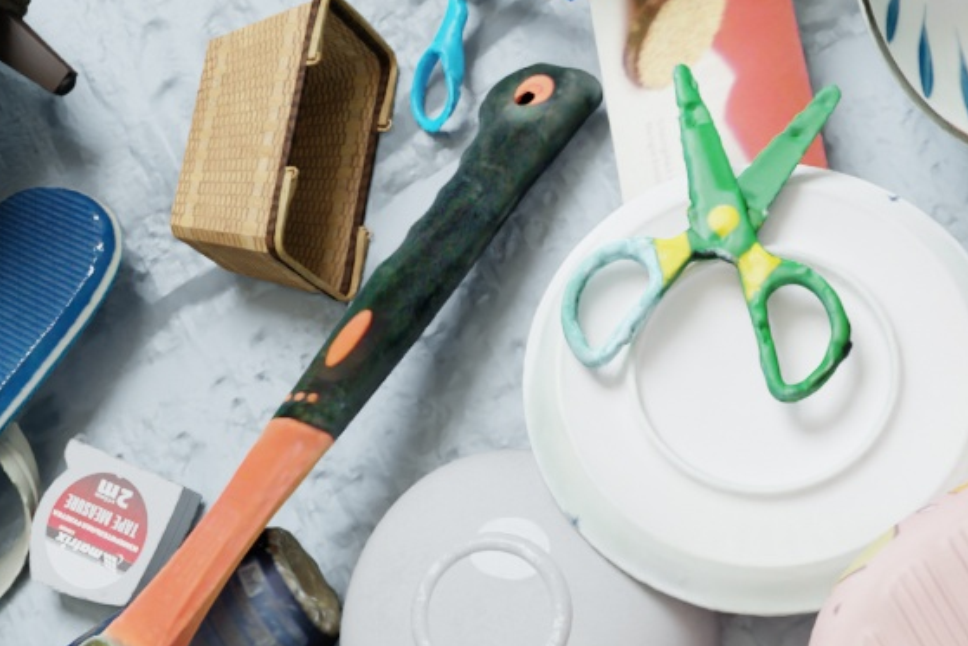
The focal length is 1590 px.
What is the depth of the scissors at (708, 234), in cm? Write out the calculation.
Opposite edges: (814, 95), (814, 392)
Real size parallel to the image plane ~ 9.8 cm
Apparent size = 392 - 95 = 297 px
Depth = focal length * real size / apparent size = 1590 * 9.8 / 297 = 52.5 cm
